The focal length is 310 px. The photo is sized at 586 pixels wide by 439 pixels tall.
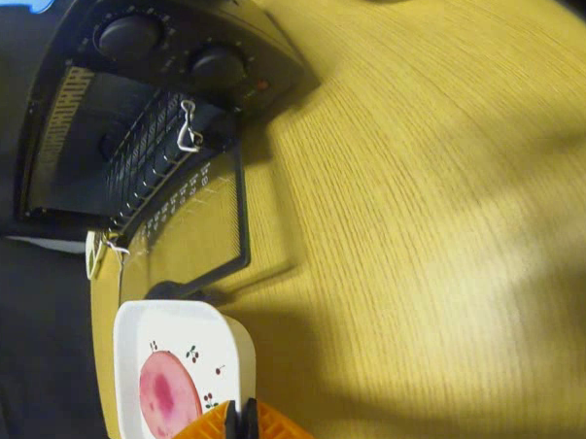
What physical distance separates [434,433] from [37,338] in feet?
3.078

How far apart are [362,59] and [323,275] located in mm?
186

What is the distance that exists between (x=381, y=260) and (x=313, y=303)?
0.191 feet

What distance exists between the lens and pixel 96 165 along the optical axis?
0.377 meters

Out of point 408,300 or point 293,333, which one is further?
point 293,333

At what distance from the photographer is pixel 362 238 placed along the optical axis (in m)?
0.184

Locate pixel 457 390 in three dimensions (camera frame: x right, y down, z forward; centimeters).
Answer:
(9.2, 9.6, 12.4)

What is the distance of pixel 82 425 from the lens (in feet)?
1.673

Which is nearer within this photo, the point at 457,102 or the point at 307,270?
the point at 457,102

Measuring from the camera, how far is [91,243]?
599 millimetres

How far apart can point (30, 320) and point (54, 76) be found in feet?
2.758

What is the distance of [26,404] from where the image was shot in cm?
44.2

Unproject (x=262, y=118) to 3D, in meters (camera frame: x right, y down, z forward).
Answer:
(-0.023, -0.104, 0.262)

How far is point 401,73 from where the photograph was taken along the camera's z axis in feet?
0.589

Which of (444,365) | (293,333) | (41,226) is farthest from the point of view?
(41,226)

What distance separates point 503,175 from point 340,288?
126 millimetres

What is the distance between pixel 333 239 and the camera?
7.80 inches

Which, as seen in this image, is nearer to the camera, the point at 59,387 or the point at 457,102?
the point at 457,102

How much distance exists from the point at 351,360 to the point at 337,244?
0.084 m

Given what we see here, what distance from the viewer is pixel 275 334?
8.46 inches

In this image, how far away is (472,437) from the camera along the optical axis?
0.348ft

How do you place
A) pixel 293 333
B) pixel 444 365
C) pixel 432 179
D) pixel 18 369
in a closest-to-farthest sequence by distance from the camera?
pixel 444 365 → pixel 432 179 → pixel 293 333 → pixel 18 369

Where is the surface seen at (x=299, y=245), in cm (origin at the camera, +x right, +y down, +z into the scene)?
(0.5, 2.0, 21.5)
